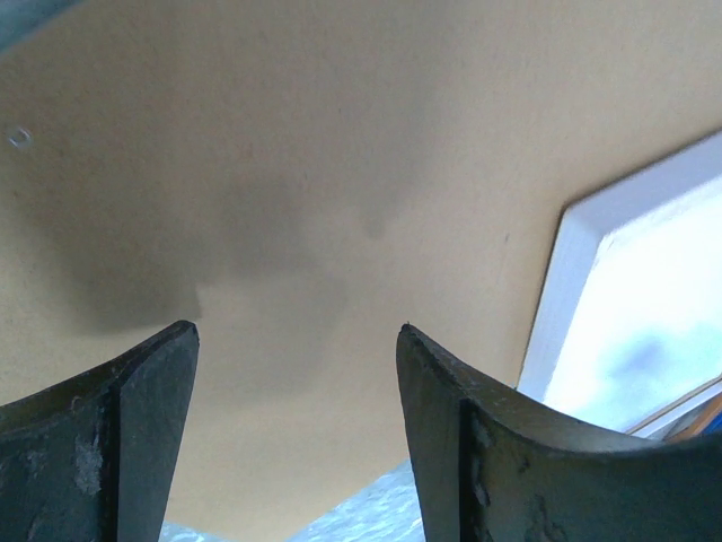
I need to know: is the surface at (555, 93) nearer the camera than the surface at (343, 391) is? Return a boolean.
True

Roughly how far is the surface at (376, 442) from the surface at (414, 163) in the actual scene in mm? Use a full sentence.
Measured point to point, the surface at (376, 442) and the surface at (414, 163) are 188 mm apart.

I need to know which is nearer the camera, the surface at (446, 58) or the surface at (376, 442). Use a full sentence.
Comparing the surface at (446, 58) with the surface at (376, 442), the nearer to the camera is the surface at (446, 58).

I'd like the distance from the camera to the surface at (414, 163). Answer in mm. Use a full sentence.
The surface at (414, 163) appears at a camera distance of 161 mm.

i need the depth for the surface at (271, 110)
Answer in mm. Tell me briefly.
The surface at (271, 110) is at a depth of 126 mm.

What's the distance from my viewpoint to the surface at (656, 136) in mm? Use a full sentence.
Looking through the camera, the surface at (656, 136) is about 220 mm away.

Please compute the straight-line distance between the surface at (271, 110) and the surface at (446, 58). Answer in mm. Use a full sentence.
Measured point to point, the surface at (271, 110) and the surface at (446, 58) are 55 mm apart.

